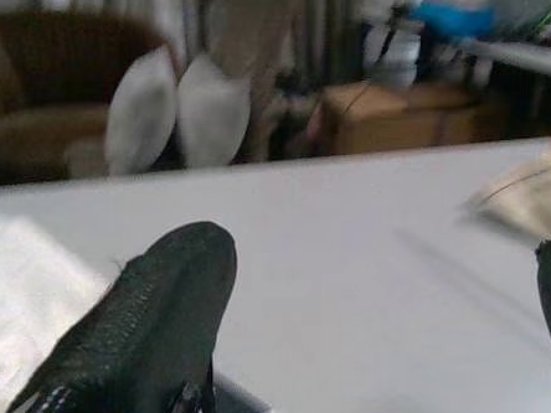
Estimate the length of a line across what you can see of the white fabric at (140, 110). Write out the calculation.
Real span ≈ 12.8 cm
Edge pixels: (111, 106), (175, 115)
Apparent span = √((175 − 111)² + (115 − 106)²) = 65 px
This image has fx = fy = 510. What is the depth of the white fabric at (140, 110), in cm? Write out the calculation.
Distance = focal length × real span / apparent span = 510 × 12.8 / 65 = 100.4 cm
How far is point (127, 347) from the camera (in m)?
0.061
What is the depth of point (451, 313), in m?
0.307
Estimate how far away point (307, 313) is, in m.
0.301
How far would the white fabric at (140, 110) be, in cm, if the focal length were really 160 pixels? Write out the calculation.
Distance = focal length × real span / apparent span = 160 × 12.8 / 65 = 31.5 cm
